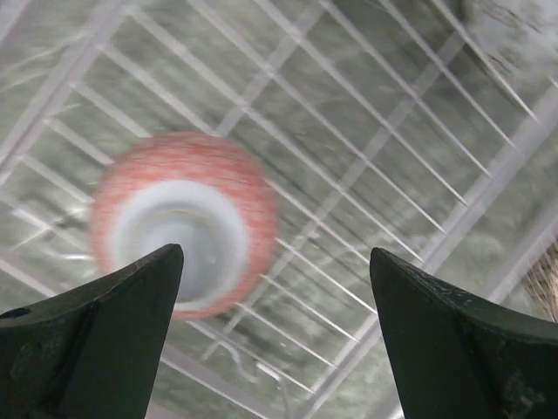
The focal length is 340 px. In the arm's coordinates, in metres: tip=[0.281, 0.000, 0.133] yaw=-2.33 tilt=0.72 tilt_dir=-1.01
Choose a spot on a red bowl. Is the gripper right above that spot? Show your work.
Red bowl: pixel (210, 161)
Spot straight below the gripper: (267, 234)
Gap right in the picture ≈ -0.029 m
Gap up in the picture ≈ 0.039 m
Picture right, in the arm's axes = (cos(yaw), sin(yaw)) = (cos(-2.33), sin(-2.33)) = (-0.688, -0.725)
Picture up, in the arm's axes = (-sin(yaw), cos(yaw)) = (0.725, -0.688)
Move = gap right * picture right + gap up * picture up = -0.029 * (-0.688, -0.725) + 0.039 * (0.725, -0.688) = (0.048, -0.006) m
New position = tip + move = (0.281, 0.000) + (0.048, -0.006) = (0.329, -0.006) m
Length of the move = sqrt(0.048^2 + (-0.006)^2) = 0.048 m
Lined up (within 0.02 m)? 0.048 >= 0.02, so no
